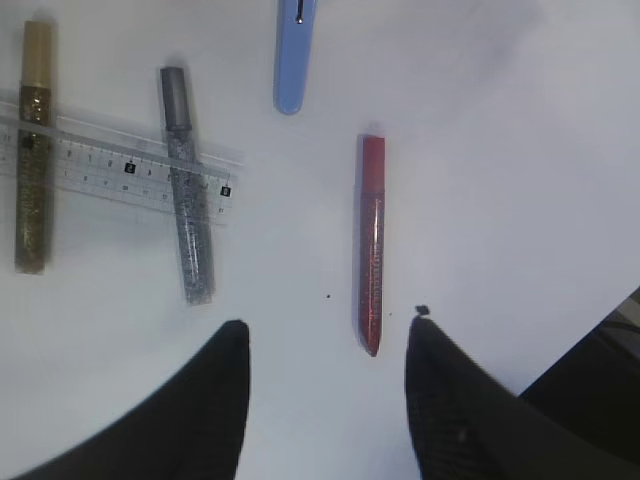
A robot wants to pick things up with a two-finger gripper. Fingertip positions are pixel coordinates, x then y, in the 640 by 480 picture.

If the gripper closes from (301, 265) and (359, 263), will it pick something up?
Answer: No

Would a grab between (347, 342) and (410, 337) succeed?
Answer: No

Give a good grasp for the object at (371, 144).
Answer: [[342, 247], [399, 246]]

